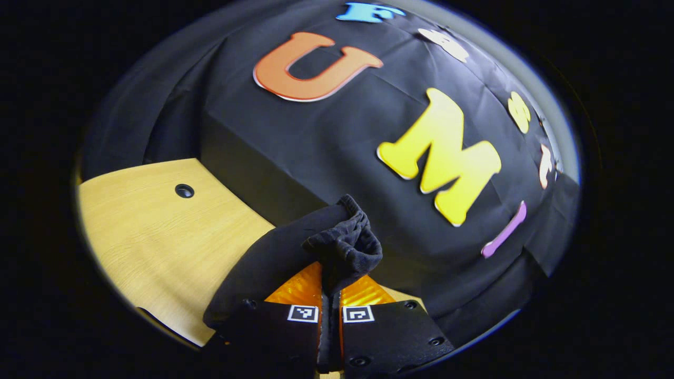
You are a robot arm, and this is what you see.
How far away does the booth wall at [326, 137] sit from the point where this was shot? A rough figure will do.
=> About 353 millimeters.
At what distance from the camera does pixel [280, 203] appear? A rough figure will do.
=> About 415 millimeters.
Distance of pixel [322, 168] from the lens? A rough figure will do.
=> About 370 millimeters.
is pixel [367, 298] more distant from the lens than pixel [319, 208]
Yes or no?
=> No.
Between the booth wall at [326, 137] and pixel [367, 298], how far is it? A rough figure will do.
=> About 346 millimeters.
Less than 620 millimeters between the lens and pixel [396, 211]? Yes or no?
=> Yes.
